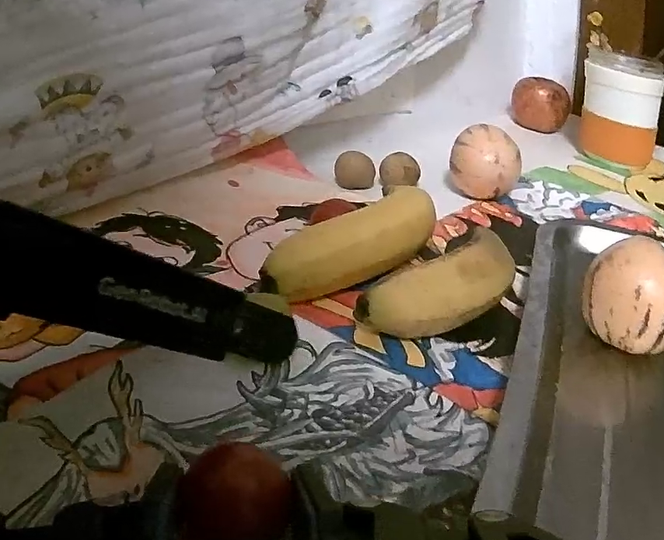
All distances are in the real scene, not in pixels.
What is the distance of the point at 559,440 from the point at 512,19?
0.551 meters

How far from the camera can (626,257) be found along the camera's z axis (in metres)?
0.236

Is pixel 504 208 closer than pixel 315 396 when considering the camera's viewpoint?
No

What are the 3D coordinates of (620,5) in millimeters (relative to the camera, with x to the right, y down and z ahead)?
(326, -295, 537)

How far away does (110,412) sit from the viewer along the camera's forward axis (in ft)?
0.627

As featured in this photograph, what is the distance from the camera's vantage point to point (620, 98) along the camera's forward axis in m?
0.486

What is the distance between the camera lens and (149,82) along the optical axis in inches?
11.93

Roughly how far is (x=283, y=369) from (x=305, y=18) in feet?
0.839

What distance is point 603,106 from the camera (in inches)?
19.71

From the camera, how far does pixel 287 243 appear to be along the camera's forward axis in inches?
10.16

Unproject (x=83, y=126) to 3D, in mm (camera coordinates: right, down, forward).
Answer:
(-128, -79, 282)

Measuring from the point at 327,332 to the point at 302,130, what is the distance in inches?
9.51

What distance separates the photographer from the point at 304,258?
0.827 feet

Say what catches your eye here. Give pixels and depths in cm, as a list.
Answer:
- melon (635, 296): 22.8 cm
- dark red fruit (235, 498): 12.4 cm

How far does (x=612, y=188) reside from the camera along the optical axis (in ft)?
1.502

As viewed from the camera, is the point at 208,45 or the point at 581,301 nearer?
the point at 581,301

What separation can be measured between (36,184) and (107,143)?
0.046 metres

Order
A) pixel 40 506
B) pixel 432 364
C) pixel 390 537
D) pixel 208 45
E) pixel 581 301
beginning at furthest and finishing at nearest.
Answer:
pixel 208 45 → pixel 581 301 → pixel 432 364 → pixel 40 506 → pixel 390 537
